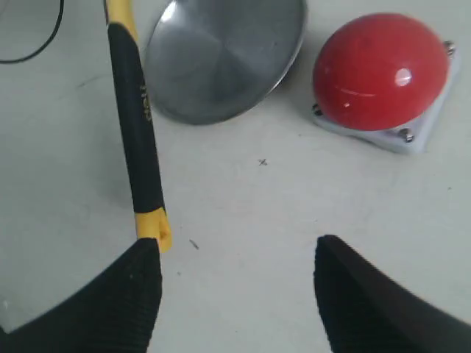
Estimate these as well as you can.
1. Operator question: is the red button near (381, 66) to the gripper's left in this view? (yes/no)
No.
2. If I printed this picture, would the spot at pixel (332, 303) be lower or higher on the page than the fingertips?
Lower.
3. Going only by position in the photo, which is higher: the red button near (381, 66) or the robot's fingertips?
The red button near (381, 66).
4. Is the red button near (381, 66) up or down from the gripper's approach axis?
up
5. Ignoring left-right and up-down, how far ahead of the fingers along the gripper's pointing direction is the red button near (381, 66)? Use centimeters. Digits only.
14.1
